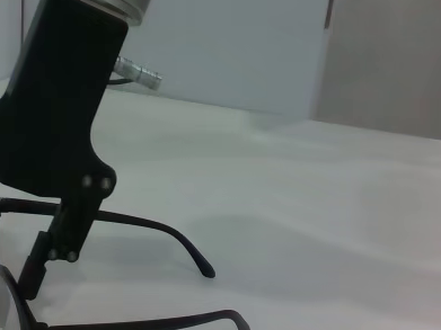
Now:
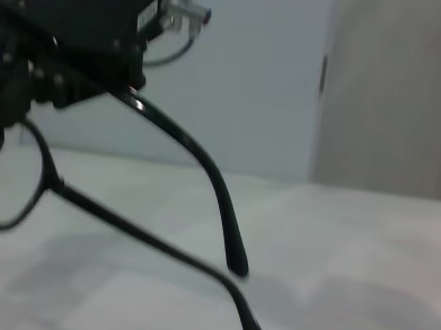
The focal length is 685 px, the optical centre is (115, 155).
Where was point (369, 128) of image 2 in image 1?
[380, 80]
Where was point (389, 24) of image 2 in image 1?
out of view
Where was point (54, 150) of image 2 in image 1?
hidden
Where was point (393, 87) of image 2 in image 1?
[406, 38]
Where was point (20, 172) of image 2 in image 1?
hidden
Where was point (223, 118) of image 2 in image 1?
[225, 53]
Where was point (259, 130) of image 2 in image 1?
[261, 65]
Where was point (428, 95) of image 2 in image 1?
out of view
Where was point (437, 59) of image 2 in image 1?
out of view
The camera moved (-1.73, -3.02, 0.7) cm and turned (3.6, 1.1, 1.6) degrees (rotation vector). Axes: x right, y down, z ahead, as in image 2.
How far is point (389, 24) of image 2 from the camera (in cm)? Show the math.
In image 1: out of view, so can't triangulate
Depth by eye ≈ 183.8 cm
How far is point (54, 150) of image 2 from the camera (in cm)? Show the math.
In image 1: hidden, so can't triangulate
Depth by eye ≈ 90.2 cm
